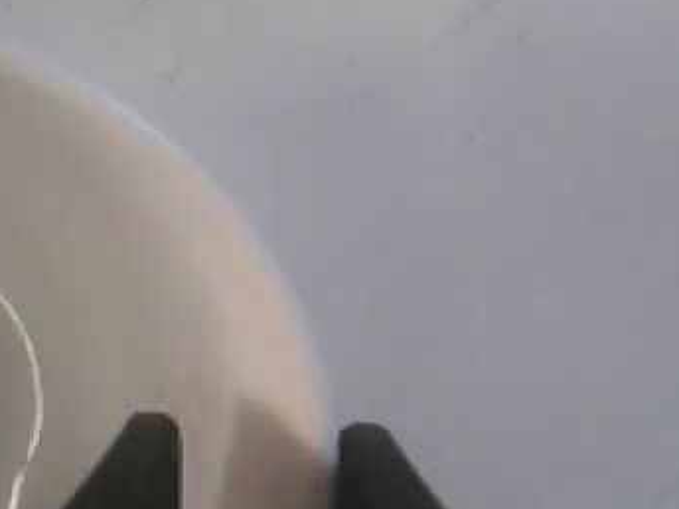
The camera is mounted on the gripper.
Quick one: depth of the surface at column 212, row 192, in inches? 5.8 in
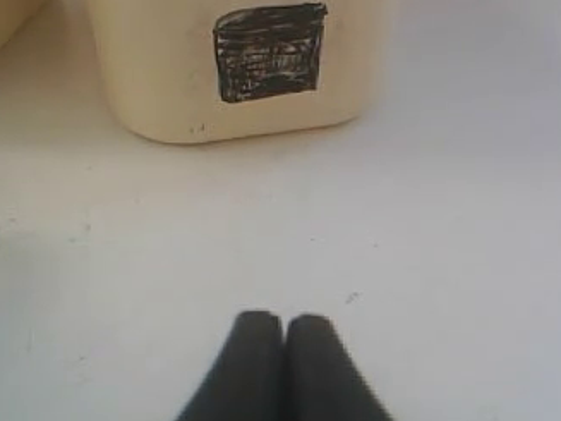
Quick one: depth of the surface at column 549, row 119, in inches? 18.5 in
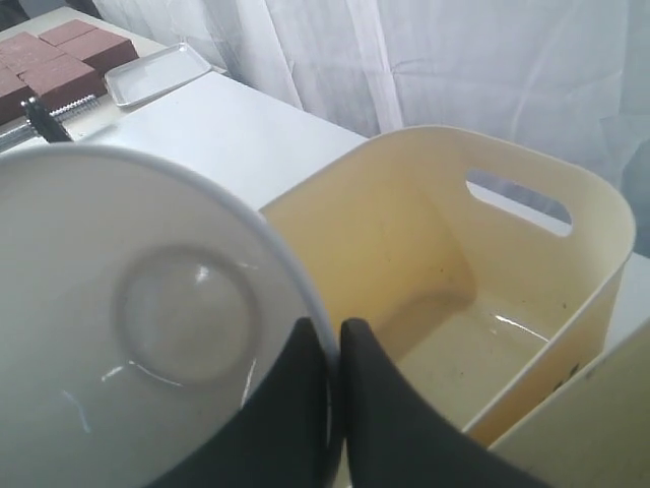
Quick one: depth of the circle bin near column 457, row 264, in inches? 14.7 in
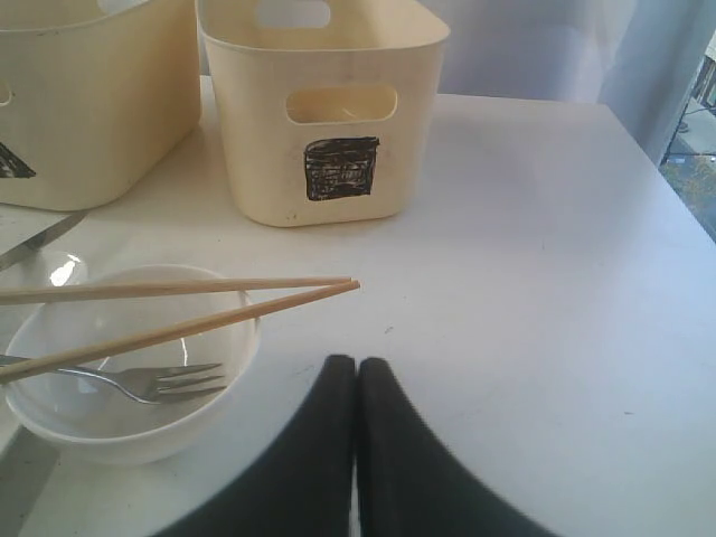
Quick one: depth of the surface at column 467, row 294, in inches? 14.5 in
